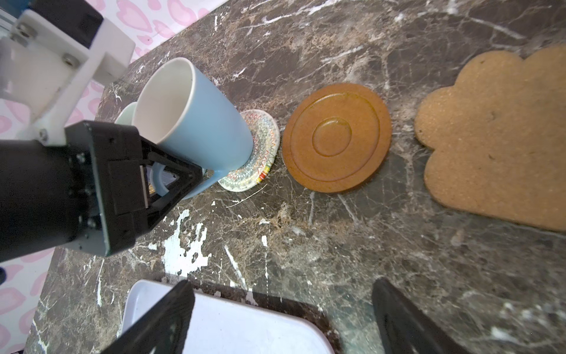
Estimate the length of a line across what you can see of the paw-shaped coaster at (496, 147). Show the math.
True size ≈ 12.1 cm
Edge pixels: (490, 51), (490, 216)
Size in the image = 216 - 51 = 165 px
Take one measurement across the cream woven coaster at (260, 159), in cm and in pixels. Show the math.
True size ≈ 10.1 cm
Edge pixels: (240, 191), (265, 111)
Size in the image = sqrt((265 - 240)^2 + (191 - 111)^2) = 84 px
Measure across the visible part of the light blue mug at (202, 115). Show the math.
True size ≈ 7.3 cm
Edge pixels: (159, 146), (226, 98)
Size in the image = sqrt((226 - 159)^2 + (146 - 98)^2) = 82 px
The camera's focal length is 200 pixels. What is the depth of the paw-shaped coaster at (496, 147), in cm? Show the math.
Distance = focal length * true size / size in the image = 200 * 12.1 / 165 = 14.7 cm
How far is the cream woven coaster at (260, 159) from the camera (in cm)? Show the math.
Distance = focal length * true size / size in the image = 200 * 10.1 / 84 = 24.0 cm
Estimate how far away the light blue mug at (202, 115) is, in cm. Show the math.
Distance = focal length * true size / size in the image = 200 * 7.3 / 82 = 17.8 cm
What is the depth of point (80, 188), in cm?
10.8
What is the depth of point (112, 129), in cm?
10.7
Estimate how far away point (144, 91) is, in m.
0.194
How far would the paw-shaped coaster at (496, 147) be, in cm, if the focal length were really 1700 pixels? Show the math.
Distance = focal length * true size / size in the image = 1700 * 12.1 / 165 = 124.7 cm
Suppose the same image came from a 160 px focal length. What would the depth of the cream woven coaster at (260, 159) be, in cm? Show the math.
Distance = focal length * true size / size in the image = 160 * 10.1 / 84 = 19.2 cm
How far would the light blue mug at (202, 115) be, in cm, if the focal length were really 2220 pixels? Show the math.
Distance = focal length * true size / size in the image = 2220 * 7.3 / 82 = 197.6 cm
